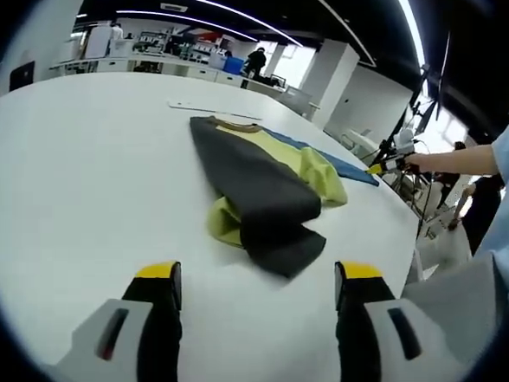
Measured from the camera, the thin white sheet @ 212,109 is 47 centimeters away.
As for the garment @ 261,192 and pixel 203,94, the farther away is pixel 203,94.
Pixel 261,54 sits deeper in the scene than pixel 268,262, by 364 centimeters.
